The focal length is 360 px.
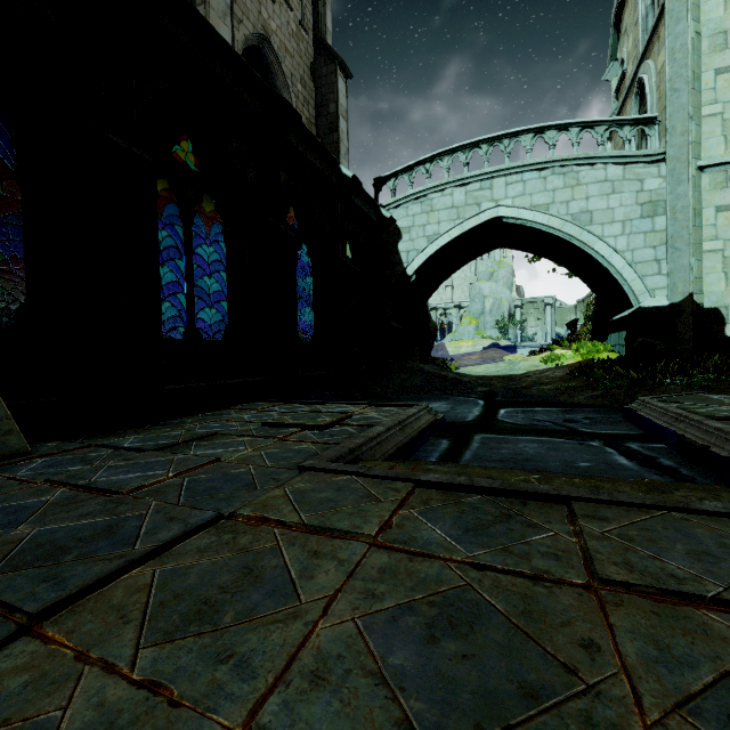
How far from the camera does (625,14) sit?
1518cm

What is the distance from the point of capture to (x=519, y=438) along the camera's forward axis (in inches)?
183

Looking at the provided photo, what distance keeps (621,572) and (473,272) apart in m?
51.5

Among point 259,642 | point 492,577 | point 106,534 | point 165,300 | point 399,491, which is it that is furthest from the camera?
point 165,300

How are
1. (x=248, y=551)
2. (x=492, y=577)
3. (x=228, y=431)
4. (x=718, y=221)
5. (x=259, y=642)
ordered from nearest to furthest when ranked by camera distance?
(x=259, y=642), (x=492, y=577), (x=248, y=551), (x=228, y=431), (x=718, y=221)

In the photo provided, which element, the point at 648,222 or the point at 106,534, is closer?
the point at 106,534

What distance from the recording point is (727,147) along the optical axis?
9781 mm

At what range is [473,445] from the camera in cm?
432

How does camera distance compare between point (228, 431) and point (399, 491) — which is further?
point (228, 431)

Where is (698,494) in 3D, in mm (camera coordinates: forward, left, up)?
(2088, -1908, -741)

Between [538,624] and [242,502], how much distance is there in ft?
5.02

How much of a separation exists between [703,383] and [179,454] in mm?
8398

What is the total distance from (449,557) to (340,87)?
693 inches

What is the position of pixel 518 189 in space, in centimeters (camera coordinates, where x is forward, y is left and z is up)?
(1200, -504, 576)

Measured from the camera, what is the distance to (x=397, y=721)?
802 millimetres

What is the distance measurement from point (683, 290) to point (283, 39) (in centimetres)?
1508

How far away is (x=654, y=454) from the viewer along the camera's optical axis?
3732mm

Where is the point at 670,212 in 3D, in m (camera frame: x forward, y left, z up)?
(10.20, -8.52, 4.25)

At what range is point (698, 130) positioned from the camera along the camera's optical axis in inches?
391

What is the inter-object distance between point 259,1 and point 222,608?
16.3m

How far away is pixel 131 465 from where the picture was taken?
107 inches

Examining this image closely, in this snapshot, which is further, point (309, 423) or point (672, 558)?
point (309, 423)

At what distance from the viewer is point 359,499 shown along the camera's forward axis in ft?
6.47
